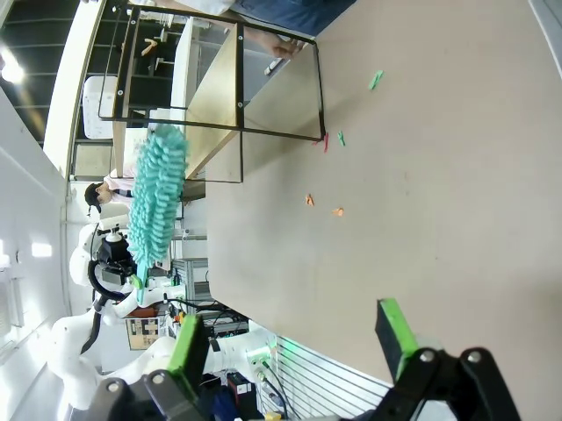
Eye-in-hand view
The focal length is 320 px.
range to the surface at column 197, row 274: 2552 mm.
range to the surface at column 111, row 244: 675 mm.
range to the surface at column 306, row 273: 586 mm.
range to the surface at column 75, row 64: 3661 mm.
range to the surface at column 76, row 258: 725 mm.
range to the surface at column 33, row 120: 3487 mm.
